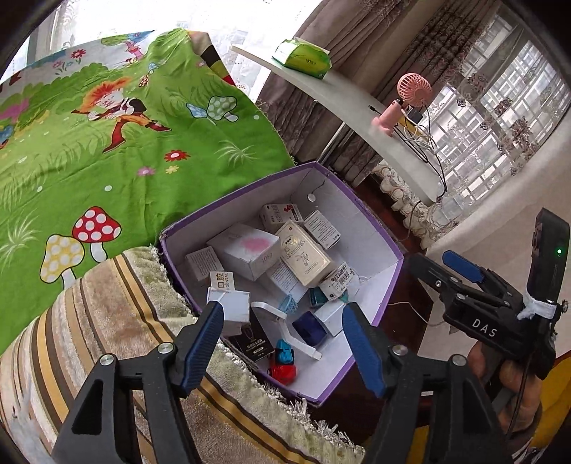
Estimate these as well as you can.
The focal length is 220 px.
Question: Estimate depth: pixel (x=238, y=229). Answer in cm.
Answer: Roughly 32 cm

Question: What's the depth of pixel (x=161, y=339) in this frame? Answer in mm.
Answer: Roughly 110 mm

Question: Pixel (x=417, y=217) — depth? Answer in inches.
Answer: Roughly 55 in

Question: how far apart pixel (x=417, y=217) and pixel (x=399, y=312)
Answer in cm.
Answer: Roughly 73 cm

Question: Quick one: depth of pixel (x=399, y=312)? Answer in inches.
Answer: Roughly 43 in

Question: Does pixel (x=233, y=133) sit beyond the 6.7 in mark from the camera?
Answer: Yes

